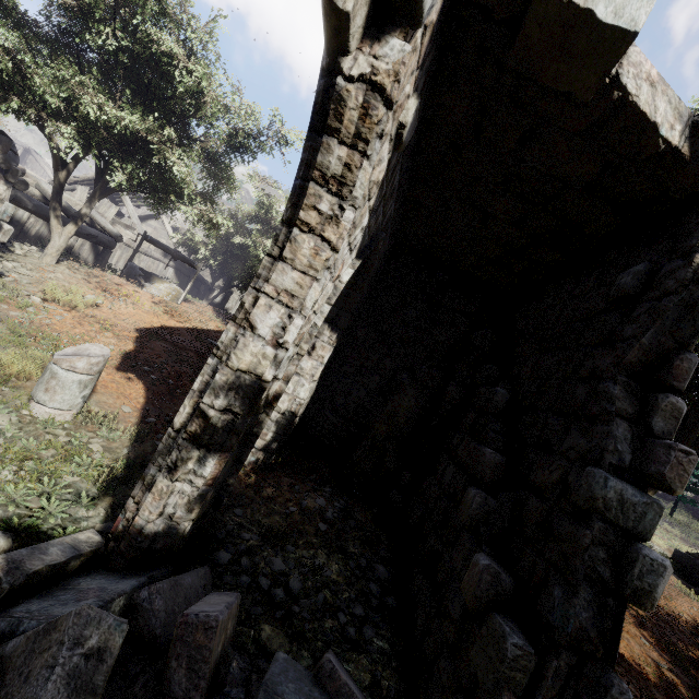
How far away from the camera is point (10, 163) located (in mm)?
7801

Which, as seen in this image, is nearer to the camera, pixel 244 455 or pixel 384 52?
pixel 384 52

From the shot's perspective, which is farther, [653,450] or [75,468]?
[75,468]

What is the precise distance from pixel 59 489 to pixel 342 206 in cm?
391

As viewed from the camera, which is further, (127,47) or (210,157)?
(210,157)

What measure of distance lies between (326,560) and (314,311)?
319 cm

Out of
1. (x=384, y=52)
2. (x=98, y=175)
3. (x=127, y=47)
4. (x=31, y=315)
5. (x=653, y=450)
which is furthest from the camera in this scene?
(x=98, y=175)

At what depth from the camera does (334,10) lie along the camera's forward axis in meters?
2.00

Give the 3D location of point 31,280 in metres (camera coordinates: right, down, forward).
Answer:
(-7.11, -1.55, 7.80)

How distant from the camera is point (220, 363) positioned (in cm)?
293

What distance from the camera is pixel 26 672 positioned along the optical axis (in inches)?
59.2

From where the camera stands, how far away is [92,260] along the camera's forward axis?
60.8 ft

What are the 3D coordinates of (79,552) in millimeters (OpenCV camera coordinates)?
(-2144, 1607, 2771)

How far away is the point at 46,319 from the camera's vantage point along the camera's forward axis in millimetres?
6637

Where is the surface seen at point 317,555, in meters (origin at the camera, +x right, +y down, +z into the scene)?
(-0.41, 2.65, 4.50)

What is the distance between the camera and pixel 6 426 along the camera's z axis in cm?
383

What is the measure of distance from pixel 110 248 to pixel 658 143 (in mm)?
19767

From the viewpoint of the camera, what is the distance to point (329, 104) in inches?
95.8

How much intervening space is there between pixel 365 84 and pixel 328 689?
4210 millimetres

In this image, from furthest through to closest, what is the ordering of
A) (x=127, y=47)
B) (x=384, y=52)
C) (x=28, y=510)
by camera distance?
(x=127, y=47) > (x=28, y=510) > (x=384, y=52)

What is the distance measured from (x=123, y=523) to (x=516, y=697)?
10.3ft

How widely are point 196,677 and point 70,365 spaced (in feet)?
12.4

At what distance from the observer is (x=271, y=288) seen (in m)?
2.91
